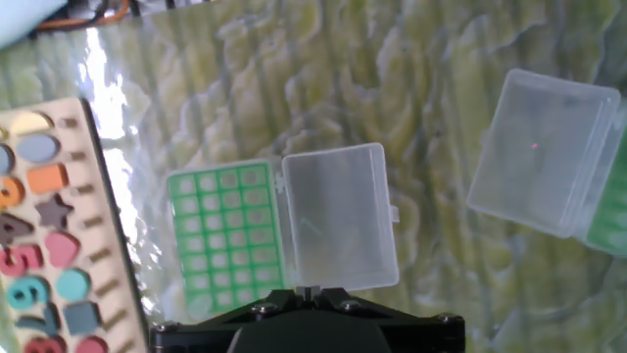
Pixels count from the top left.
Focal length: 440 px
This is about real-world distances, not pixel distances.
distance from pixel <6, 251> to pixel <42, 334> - 10.5cm.
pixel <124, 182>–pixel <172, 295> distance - 14.2cm.
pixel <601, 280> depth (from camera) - 50.0cm.
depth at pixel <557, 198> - 48.3cm.
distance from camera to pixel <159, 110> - 49.6cm.
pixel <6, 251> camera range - 50.1cm.
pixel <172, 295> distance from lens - 51.8cm.
